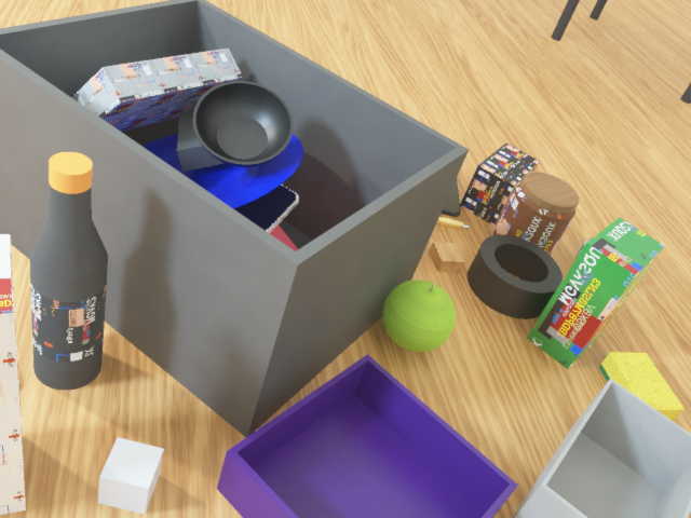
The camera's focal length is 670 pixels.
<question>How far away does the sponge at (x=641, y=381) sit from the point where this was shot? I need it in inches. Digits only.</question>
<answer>31.5</answer>
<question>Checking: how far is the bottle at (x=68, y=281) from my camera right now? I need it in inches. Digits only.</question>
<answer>21.1</answer>
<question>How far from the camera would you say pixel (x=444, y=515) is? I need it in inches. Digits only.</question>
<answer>24.5</answer>
